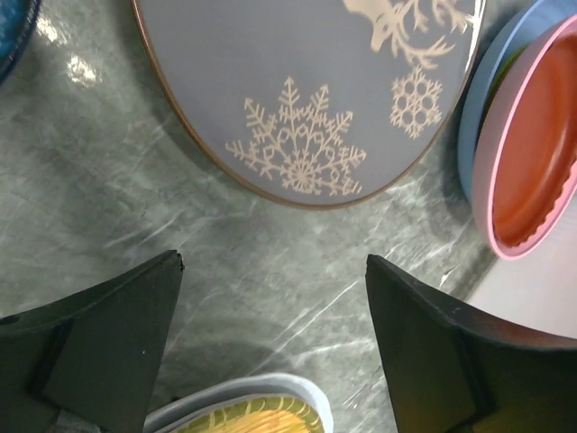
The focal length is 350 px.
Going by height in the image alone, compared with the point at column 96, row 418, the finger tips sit higher.
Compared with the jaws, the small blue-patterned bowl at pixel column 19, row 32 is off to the left.
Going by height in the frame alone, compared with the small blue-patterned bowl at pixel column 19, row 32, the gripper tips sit lower.
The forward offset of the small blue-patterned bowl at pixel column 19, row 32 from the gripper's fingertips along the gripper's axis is 0.7 centimetres.
